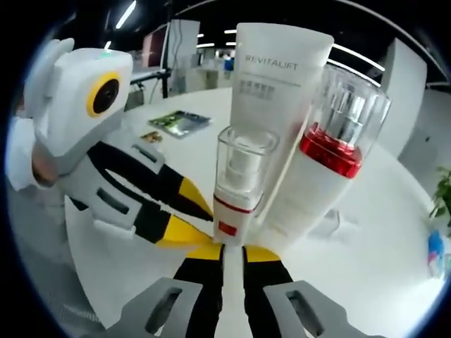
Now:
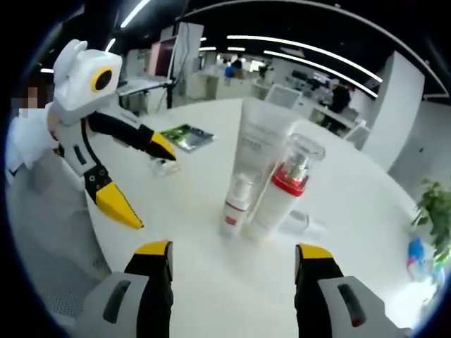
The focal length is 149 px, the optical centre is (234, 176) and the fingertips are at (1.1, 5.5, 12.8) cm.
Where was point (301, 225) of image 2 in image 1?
[331, 224]
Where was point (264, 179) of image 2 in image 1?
[285, 151]
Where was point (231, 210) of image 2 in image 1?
[227, 211]
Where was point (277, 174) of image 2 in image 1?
[310, 136]
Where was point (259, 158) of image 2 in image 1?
[274, 111]
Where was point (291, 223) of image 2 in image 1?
[322, 223]
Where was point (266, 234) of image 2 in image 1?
[287, 242]
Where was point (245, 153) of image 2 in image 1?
[248, 105]
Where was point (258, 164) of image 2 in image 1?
[273, 122]
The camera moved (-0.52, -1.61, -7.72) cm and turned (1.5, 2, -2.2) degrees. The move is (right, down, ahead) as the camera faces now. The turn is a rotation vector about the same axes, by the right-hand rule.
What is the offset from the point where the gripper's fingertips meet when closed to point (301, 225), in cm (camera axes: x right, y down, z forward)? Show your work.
In image 1: (331, 224)
Lens distortion: too large to triangulate
Depth by eye ~ 22.9 cm
Right of the camera ~ 11.4 cm
Down from the camera ~ 8.5 cm
From the fingertips = (right, down, depth) - fingertips = (11.4, 8.5, 22.9) - (1.1, 5.5, 12.8) = (10.3, 3.0, 10.1) cm
Between the fingers? no
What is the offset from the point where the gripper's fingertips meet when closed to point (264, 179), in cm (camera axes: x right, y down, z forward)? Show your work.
In image 1: (285, 151)
Lens distortion: small
Without the rotation = (285, 151) rotated by (-1.5, -2, 2.2) degrees = (280, 157)
Disparity in y = 157 - 179 = -22 px
Pixels from centre = 157 - 176 = -19 px
Depth = (focal length * move down - pixels from centre * move ahead) / disparity = (149 * (-1.61) - (-19) * (-7.72)) / (-22) = (-239.89 - 146.68) / (-22) = -386.57 / (-22) = 17.6 cm
Right of the camera ~ 3.6 cm
Down from the camera ~ 0.5 cm
From the fingertips = (right, down, depth) - fingertips = (3.6, 0.5, 17.6) - (1.1, 5.5, 12.8) = (2.5, -5.0, 4.8) cm
Between the fingers? no
